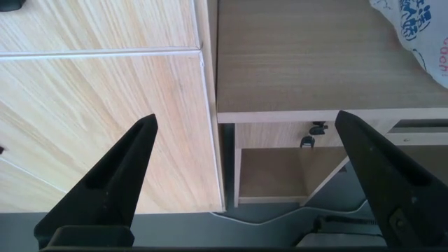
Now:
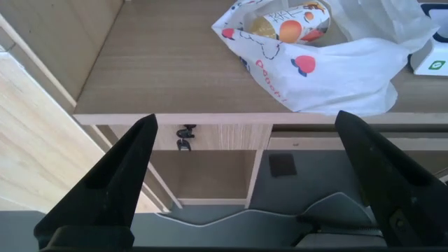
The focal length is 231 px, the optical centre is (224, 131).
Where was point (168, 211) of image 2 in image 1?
[225, 210]
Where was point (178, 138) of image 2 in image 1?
[305, 135]
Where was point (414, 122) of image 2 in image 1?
out of view
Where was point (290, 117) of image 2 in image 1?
[435, 112]
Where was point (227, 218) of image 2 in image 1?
[284, 216]
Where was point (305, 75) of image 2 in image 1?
out of view
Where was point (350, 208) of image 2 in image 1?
hidden
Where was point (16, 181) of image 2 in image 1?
hidden
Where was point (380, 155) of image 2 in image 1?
on the gripper
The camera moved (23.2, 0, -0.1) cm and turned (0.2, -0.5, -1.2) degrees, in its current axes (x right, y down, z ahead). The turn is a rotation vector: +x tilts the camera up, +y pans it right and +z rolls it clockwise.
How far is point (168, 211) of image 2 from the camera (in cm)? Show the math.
In image 1: (225, 210)
Lens distortion: small
Corrected for the turn = (225, 210) rotated by (-0.2, 0.5, 1.2) degrees = (225, 211)
Disparity in x = 225 - 168 = 57 px
Pixels from centre = 225 - 224 = 1 px
Depth = (focal length * move right - pixels from centre * move ahead) / disparity = (231 * 23.2 - 1 * (-0.1)) / 57 = (5359.2 - (-0.1)) / 57 = 5359.3 / 57 = 94.0 cm
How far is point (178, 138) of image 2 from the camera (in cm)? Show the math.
In image 1: (305, 135)
Lens distortion: small
Corrected for the turn = (305, 135) rotated by (-0.2, 0.5, 1.2) degrees = (307, 138)
Disparity in x = 307 - 178 = 129 px
Pixels from centre = 307 - 224 = 83 px
Depth = (focal length * move right - pixels from centre * move ahead) / disparity = (231 * 23.2 - 83 * (-0.1)) / 129 = (5359.2 - (-8.3)) / 129 = 5367.5 / 129 = 41.6 cm
